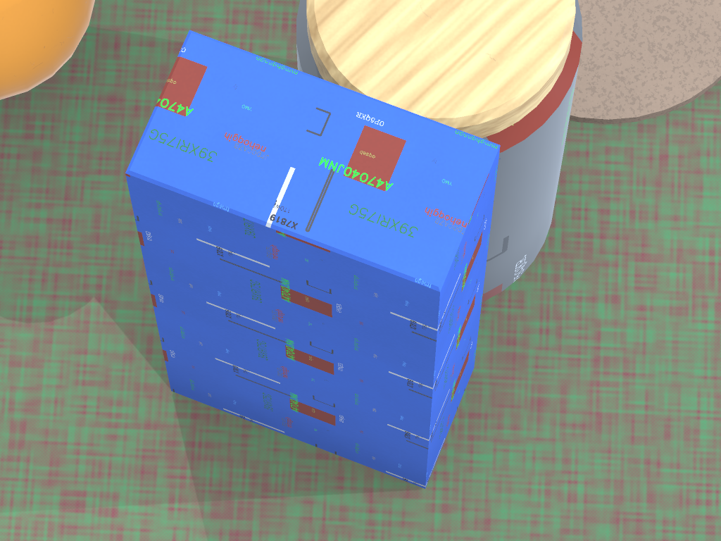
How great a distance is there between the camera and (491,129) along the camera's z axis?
30.96 inches

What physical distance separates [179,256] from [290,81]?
64 millimetres

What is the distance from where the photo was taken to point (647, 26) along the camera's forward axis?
3.098 feet

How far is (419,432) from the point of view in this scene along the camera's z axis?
0.85 metres

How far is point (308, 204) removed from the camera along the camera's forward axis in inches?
28.86

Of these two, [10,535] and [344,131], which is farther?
[10,535]

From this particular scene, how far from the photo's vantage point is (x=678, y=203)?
3.054 ft

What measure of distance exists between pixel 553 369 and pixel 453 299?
0.505 ft

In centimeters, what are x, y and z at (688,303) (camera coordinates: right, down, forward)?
(9.7, 1.0, 92.1)

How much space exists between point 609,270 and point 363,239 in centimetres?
20.7

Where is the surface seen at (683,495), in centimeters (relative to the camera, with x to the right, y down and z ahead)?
(9.3, 6.5, 90.3)

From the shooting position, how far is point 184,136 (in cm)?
73.8

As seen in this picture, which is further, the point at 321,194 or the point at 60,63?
the point at 60,63

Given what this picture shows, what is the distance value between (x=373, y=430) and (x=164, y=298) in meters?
0.08

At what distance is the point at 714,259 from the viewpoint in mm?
925

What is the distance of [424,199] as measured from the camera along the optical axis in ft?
2.41

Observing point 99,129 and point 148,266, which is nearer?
point 148,266
